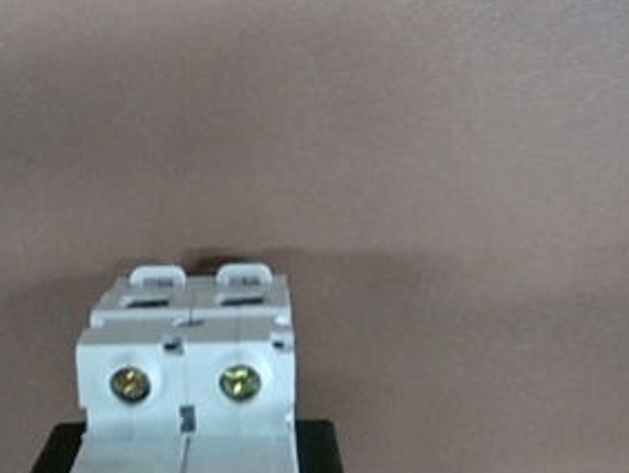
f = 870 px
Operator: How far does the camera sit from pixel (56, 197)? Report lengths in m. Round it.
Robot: 0.18
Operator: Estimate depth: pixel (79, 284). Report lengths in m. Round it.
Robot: 0.19
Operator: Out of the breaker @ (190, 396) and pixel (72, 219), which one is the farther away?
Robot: pixel (72, 219)
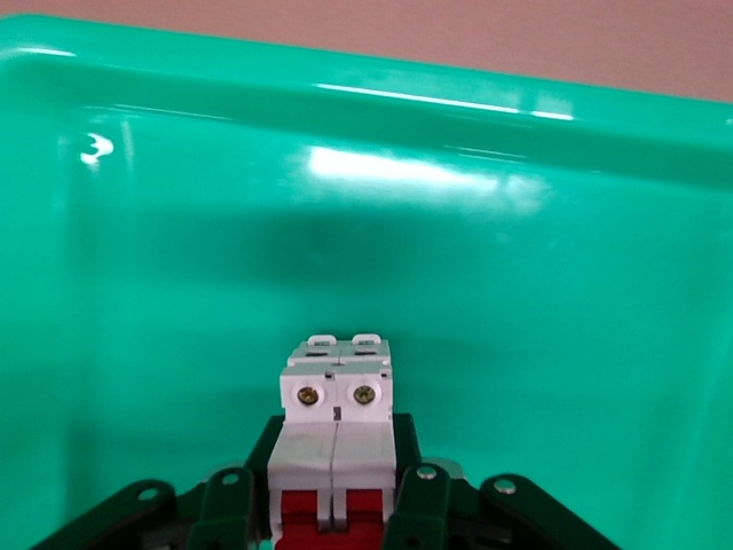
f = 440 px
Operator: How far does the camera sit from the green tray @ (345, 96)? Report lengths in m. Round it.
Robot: 0.15
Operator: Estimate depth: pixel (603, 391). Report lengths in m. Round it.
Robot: 0.19
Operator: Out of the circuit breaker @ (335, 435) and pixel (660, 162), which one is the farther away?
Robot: pixel (660, 162)
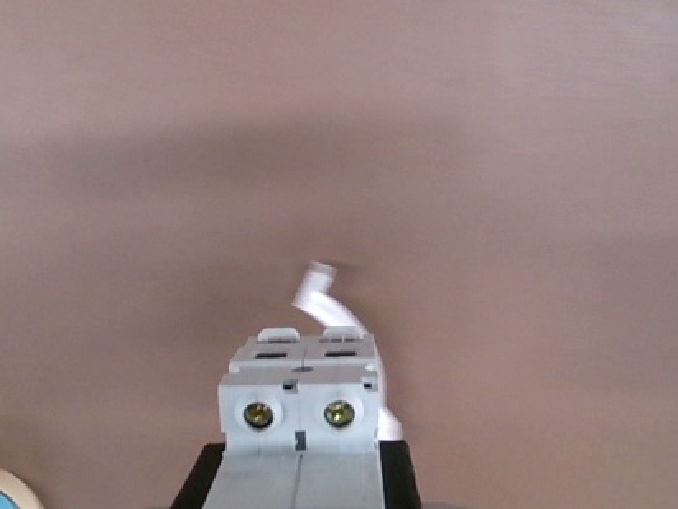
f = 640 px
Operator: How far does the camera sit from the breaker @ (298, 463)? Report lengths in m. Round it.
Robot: 0.14
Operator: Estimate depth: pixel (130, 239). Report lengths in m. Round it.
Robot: 0.35
